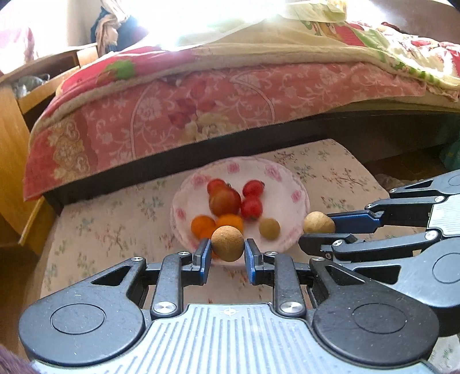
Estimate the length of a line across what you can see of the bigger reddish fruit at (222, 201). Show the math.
Real size ≈ 4.1 cm
Opposite edges: (209, 203), (240, 199)
Size in the image = sqrt((240 - 209)^2 + (203 - 199)^2) = 31 px
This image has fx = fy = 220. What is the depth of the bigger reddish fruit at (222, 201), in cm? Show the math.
Distance = focal length * real size / size in the image = 220 * 4.1 / 31 = 29.1 cm
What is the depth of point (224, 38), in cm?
29.7
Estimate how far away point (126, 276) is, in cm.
7.9
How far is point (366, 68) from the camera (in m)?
0.337
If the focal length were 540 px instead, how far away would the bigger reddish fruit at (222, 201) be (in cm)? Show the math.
Distance = focal length * real size / size in the image = 540 * 4.1 / 31 = 71.4 cm
